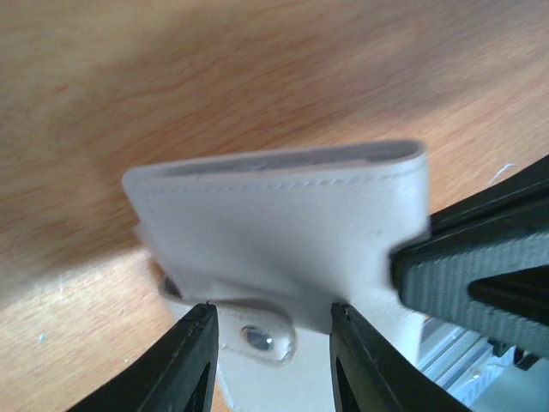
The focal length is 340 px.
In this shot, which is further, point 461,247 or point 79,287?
point 79,287

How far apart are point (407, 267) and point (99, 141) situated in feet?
0.298

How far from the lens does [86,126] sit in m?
0.094

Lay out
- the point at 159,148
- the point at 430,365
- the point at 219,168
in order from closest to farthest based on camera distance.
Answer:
the point at 219,168 < the point at 159,148 < the point at 430,365

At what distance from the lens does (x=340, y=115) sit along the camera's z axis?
14.1 centimetres

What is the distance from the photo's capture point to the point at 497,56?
0.604 feet

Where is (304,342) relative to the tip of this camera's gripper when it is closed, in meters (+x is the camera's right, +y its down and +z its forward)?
(0.009, 0.008, 0.006)

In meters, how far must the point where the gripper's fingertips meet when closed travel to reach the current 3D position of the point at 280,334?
0.006

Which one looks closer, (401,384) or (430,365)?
(401,384)

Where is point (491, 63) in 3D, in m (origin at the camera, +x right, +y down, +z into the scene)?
(0.121, -0.077, 0.183)

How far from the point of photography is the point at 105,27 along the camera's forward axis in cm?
8.9

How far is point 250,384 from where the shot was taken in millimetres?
120

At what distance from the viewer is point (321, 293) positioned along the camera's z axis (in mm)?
90

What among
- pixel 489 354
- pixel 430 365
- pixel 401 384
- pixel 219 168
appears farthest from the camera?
pixel 489 354

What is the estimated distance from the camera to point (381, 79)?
0.478 ft

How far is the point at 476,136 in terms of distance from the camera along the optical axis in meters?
0.199

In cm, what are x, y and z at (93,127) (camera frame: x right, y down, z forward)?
(-5.1, -2.2, 9.6)

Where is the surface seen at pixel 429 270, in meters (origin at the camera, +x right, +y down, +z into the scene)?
(0.037, 0.016, 0.078)

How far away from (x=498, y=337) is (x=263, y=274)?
0.196 ft

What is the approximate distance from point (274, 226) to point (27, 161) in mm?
69

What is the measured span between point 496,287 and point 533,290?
13 millimetres

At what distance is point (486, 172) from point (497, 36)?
0.083 metres

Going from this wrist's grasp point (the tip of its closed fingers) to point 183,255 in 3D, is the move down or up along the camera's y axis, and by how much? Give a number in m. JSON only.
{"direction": "up", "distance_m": 0.019}

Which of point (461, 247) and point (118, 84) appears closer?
point (461, 247)

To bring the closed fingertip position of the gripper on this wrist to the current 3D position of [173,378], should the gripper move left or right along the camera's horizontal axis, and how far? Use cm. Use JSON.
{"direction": "left", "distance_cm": 1.9}

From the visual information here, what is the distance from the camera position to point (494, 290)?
3.24 inches

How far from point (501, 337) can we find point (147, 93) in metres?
0.115
